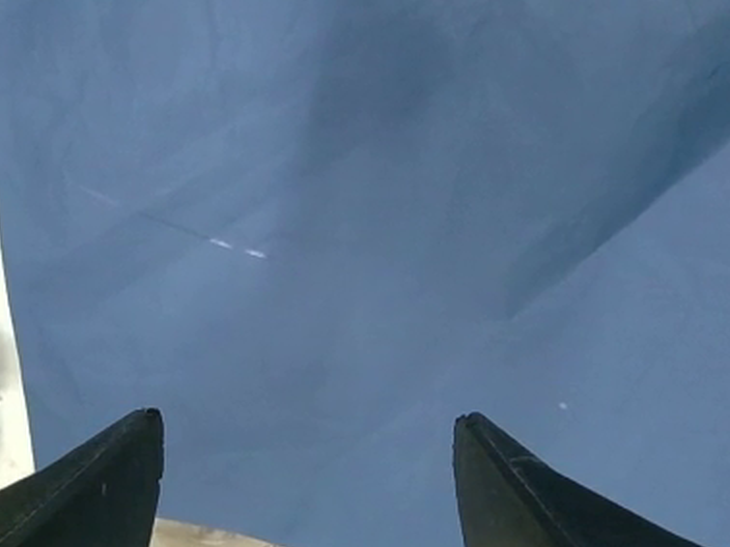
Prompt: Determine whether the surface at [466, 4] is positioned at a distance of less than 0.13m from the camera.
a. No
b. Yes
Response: a.

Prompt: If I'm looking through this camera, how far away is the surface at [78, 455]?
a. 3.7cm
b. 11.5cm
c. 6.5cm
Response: b.

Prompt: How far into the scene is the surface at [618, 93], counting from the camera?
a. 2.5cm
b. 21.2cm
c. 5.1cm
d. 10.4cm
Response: b.

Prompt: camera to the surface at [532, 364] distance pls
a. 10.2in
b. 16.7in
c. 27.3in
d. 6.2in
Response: a.

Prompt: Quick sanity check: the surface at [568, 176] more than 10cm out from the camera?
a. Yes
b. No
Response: a.

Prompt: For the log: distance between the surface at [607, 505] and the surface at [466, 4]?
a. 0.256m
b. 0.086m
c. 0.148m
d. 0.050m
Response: c.

